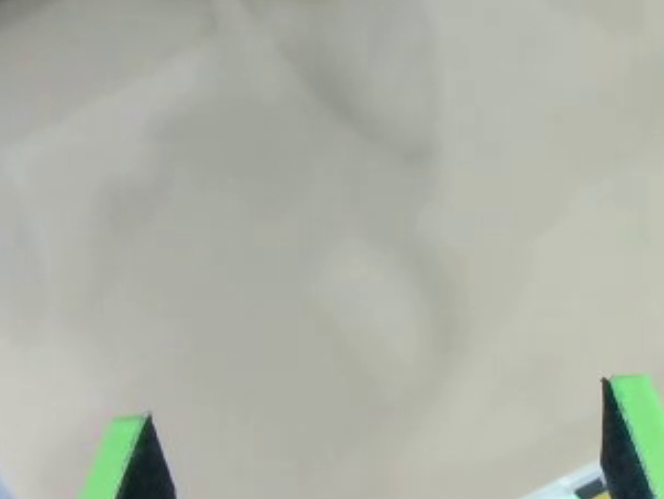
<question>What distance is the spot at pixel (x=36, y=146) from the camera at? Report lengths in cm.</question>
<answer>39.9 cm</answer>
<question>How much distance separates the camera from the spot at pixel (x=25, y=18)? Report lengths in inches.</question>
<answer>15.0 in</answer>
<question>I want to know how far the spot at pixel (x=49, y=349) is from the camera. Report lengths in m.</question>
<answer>0.429 m</answer>
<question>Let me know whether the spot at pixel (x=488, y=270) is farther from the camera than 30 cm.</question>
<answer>Yes</answer>
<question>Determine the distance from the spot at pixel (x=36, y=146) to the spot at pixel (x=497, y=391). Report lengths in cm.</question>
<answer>28.6 cm</answer>
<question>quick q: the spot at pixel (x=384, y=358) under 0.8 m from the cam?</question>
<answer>Yes</answer>
